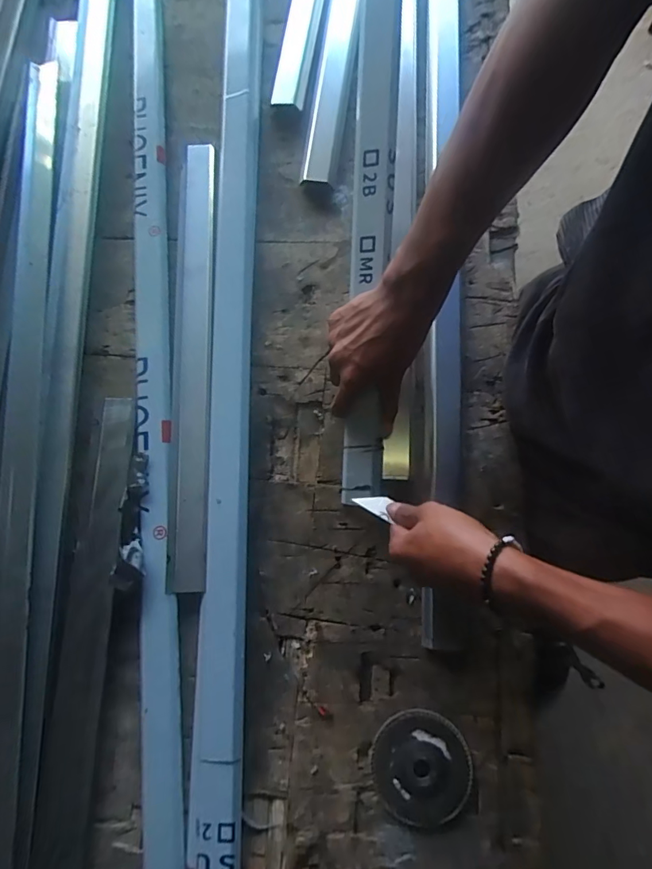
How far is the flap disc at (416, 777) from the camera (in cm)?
44.0
